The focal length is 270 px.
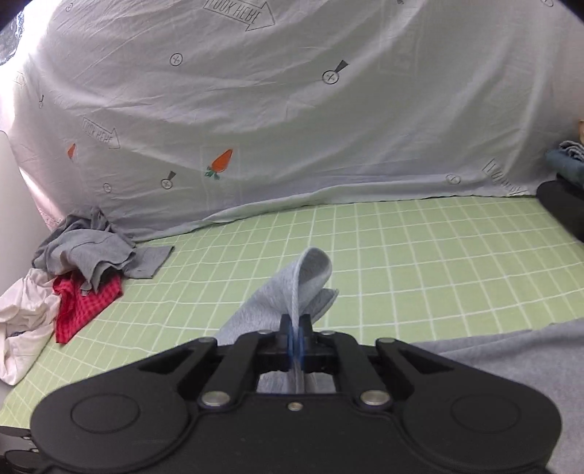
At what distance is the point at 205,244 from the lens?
1.659 ft

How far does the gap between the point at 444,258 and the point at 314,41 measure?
0.392 m

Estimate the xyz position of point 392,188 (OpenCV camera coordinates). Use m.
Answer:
(0.174, -0.120, 0.470)

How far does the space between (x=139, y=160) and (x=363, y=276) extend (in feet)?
1.652

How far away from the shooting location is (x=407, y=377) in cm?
6.2

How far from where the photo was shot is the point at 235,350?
0.267 ft

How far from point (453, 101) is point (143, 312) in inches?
24.57

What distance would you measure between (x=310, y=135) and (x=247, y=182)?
0.156 metres

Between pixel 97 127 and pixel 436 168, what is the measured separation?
0.716 meters

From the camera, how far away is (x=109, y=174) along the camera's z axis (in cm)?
51.9

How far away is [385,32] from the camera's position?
0.315 metres

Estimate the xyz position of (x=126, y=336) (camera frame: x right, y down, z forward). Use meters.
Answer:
(-0.261, 0.126, 0.342)

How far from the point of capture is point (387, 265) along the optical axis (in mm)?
342

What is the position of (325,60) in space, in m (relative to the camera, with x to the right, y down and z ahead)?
(0.045, -0.319, 0.367)

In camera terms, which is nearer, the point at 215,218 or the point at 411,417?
the point at 411,417

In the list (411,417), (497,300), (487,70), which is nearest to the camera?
(411,417)

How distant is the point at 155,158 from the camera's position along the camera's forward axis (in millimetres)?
488

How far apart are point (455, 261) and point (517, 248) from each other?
4.30 inches

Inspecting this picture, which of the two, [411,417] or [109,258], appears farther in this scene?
[109,258]

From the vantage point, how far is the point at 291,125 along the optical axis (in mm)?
446

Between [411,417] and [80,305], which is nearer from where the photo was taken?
[411,417]

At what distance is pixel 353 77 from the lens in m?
0.378

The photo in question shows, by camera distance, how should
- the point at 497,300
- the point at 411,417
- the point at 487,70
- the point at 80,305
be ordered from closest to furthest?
the point at 411,417 → the point at 497,300 → the point at 487,70 → the point at 80,305
